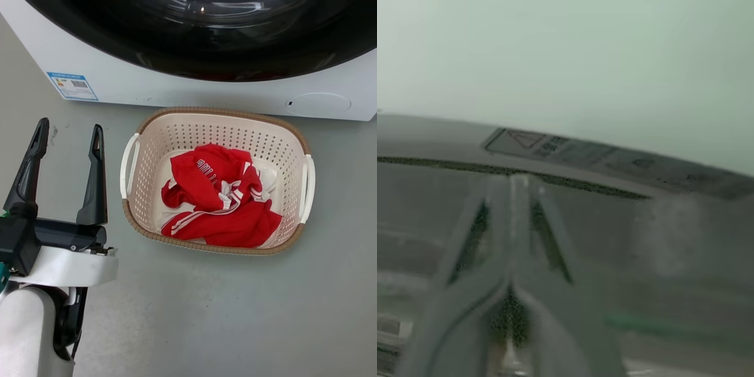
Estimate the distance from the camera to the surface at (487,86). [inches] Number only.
5.0
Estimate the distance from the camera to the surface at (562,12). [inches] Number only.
4.2
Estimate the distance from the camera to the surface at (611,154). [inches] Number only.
5.8
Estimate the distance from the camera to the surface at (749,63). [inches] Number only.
4.6
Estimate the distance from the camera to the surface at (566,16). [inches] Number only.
4.2
